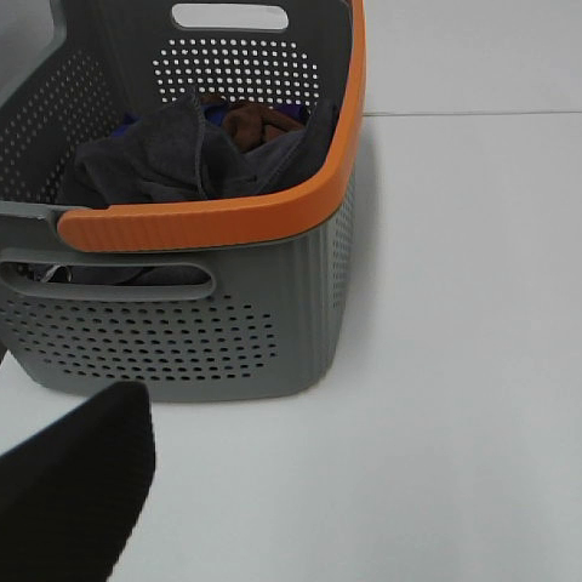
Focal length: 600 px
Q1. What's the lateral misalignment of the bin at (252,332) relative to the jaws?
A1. Laterally, the bin at (252,332) lies away from the gripper tips by 7.4 centimeters left.

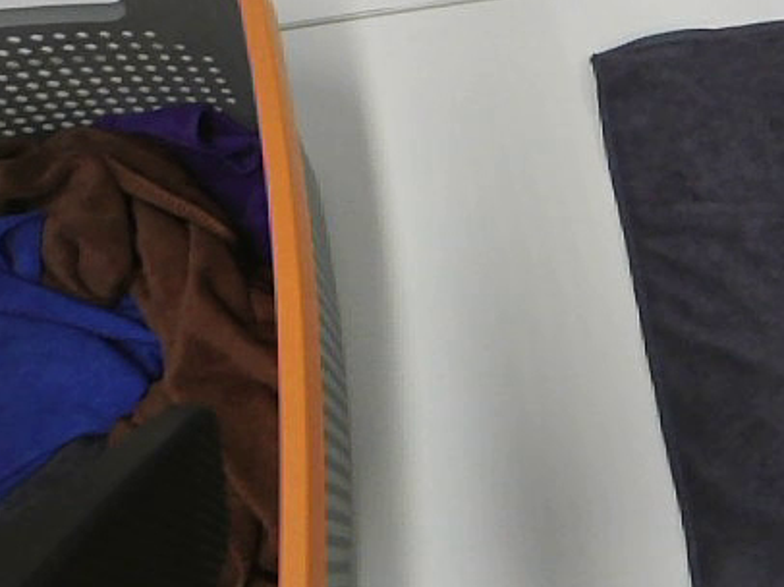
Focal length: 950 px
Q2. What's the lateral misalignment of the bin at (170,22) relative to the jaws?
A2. Laterally, the bin at (170,22) lies away from the gripper tips by 15.4 centimeters left.

